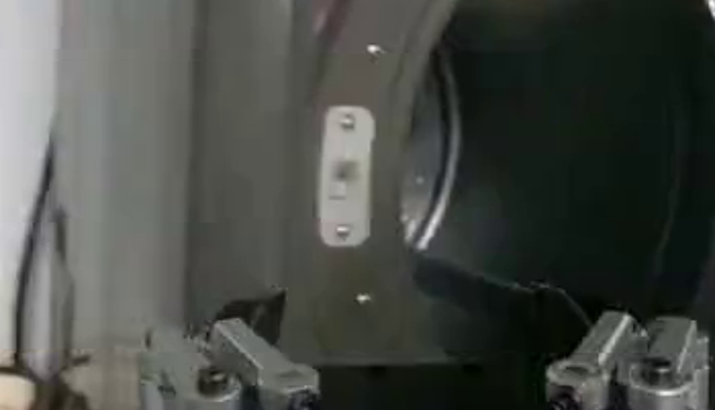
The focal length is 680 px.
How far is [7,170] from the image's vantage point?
955 mm

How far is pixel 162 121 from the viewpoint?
1.381 feet

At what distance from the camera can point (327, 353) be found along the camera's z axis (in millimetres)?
401

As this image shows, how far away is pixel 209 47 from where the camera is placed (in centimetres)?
36.4

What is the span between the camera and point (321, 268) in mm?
398

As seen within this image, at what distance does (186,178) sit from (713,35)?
1.474ft

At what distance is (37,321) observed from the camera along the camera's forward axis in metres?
0.95

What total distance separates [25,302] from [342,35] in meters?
0.77

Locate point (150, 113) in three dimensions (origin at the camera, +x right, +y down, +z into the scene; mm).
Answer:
(-137, -61, 450)

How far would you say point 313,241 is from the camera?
1.294 ft

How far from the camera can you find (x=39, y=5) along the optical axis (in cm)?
95.8

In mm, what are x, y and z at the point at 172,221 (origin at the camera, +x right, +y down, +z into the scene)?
(-106, 9, 396)

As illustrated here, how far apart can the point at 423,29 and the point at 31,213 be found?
0.76m

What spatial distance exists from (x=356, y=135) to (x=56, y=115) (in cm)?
72.9

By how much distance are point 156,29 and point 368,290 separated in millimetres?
216

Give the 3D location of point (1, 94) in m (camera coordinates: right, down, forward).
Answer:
(-0.492, -0.154, 0.942)

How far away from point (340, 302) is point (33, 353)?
70.8 cm

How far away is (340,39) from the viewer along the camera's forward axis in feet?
1.26
